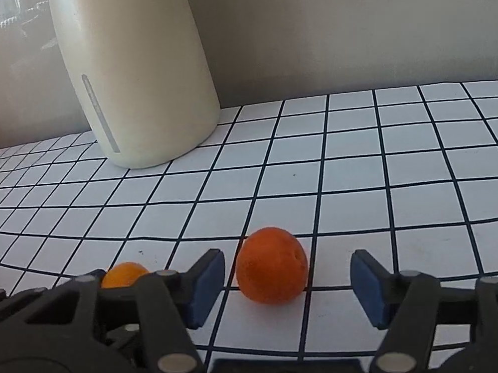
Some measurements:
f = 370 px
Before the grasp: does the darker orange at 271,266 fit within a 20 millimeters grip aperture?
No.
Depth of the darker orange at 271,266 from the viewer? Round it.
Around 7 inches.
